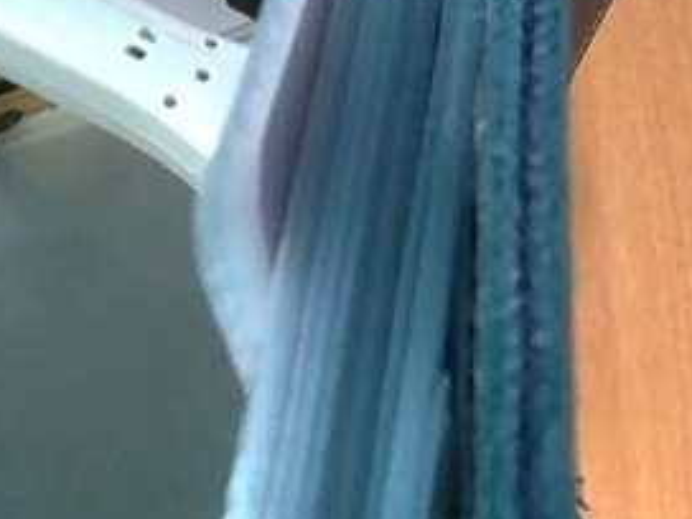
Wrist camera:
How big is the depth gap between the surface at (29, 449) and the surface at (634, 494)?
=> Roughly 204 mm
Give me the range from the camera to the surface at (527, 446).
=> Roughly 66 mm
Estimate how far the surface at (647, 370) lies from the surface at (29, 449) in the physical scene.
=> Roughly 375 mm
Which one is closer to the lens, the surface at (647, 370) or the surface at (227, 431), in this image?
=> The surface at (647, 370)
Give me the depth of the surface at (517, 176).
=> Roughly 73 mm
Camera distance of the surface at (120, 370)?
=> Roughly 625 mm
